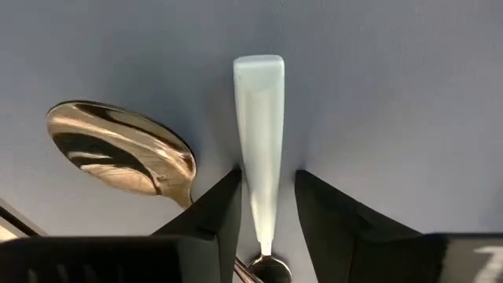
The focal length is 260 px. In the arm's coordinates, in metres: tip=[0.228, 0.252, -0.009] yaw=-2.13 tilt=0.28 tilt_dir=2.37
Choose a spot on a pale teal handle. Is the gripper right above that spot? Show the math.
Pale teal handle: at (261, 196)
Where the gripper would land: (275, 186)
Gap right in the image ~ -0.006 m
Gap up in the image ~ 0.001 m
Image right, in the arm's axes = (cos(yaw), sin(yaw)) = (cos(-2.13), sin(-2.13)) = (-0.531, -0.848)
Image up, in the arm's axes = (-sin(yaw), cos(yaw)) = (0.848, -0.531)
Move = gap right * image right + gap up * image up = -0.006 * (-0.531, -0.848) + 0.001 * (0.848, -0.531) = (0.004, 0.005) m
New position = tip + move = (0.228, 0.252) + (0.004, 0.005) = (0.232, 0.257) m
Length of the move = sqrt(0.004**2 + 0.005**2) = 0.006 m
Lined up (within 0.02 m)? 0.006 < 0.02, so yes
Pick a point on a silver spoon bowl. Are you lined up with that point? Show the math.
Silver spoon bowl: at (118, 149)
Where the gripper would land: (275, 186)
Gap right in the image ~ -0.056 m
Gap up in the image ~ 0.025 m
Image right, in the arm's axes = (cos(yaw), sin(yaw)) = (cos(-2.13), sin(-2.13)) = (-0.531, -0.848)
Image up, in the arm's axes = (-sin(yaw), cos(yaw)) = (0.848, -0.531)
Move = gap right * image right + gap up * image up = -0.056 * (-0.531, -0.848) + 0.025 * (0.848, -0.531) = (0.051, 0.034) m
New position = tip + move = (0.228, 0.252) + (0.051, 0.034) = (0.279, 0.286) m
Length of the move = sqrt(0.051**2 + 0.034**2) = 0.061 m
Lined up (within 0.02 m)? 0.061 >= 0.02, so no
